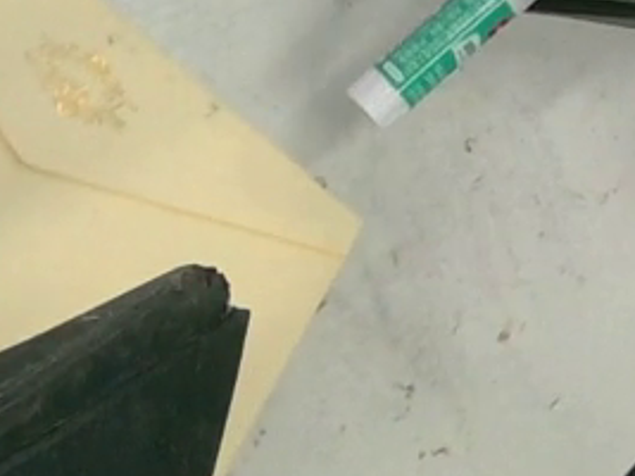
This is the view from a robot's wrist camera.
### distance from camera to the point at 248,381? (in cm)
36.8

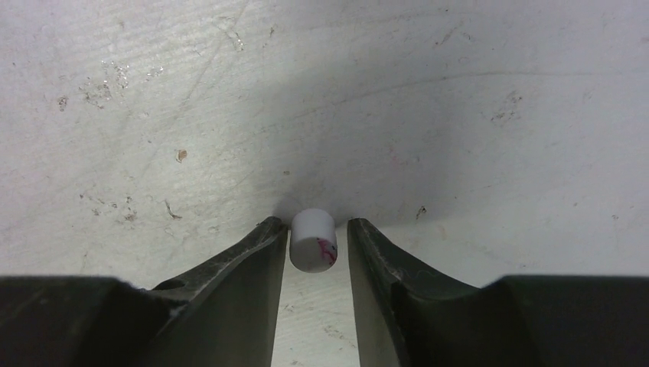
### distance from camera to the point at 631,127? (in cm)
13.9

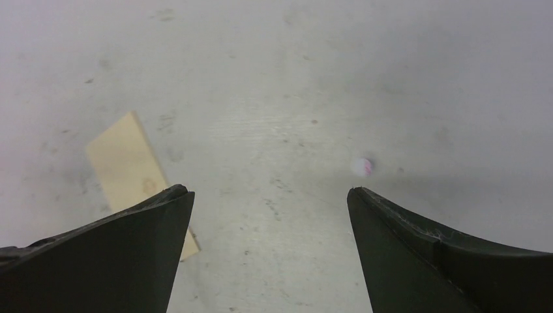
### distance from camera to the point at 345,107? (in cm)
31.6

